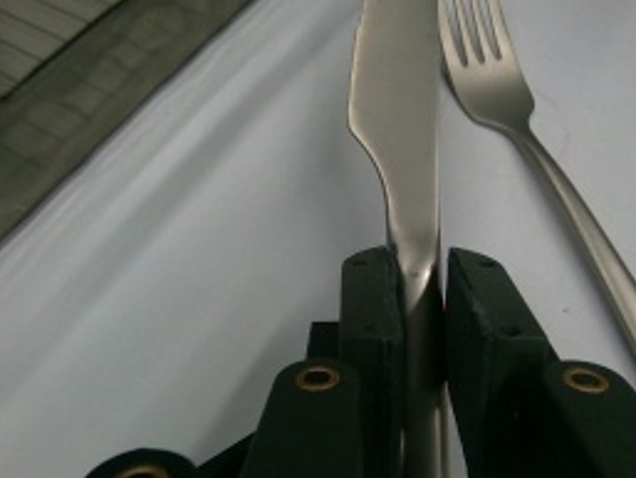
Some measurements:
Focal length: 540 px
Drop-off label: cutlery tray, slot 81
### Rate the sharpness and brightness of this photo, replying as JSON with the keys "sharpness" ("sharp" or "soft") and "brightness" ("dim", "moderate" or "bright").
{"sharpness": "soft", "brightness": "moderate"}

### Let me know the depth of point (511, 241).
around 5.5 in

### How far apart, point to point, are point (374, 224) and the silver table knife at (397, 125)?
around 1.8 in

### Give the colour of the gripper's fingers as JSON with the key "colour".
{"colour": "black"}

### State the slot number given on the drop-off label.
Slot 81

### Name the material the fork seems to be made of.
Metal, likely stainless steel

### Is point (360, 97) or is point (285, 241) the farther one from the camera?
point (285, 241)

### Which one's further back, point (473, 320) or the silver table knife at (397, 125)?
the silver table knife at (397, 125)

